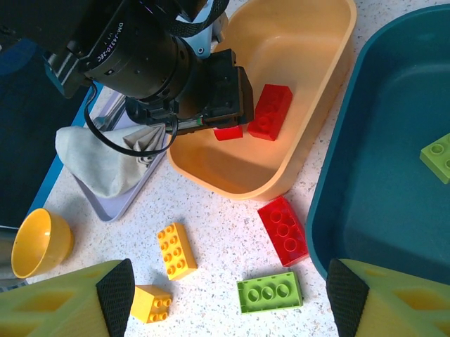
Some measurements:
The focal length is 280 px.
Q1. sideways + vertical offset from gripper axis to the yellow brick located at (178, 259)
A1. Move the gripper 2.3 in left and 6.7 in down.

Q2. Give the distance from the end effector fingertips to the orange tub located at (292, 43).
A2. It measures 13.7 in.

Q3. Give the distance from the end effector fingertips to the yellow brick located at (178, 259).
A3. It measures 10.1 in.

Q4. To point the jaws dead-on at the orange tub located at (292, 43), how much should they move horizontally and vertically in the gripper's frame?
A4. The in-plane displacement from the gripper axis to the orange tub located at (292, 43) amounts to 3.4 in right and 2.5 in up.

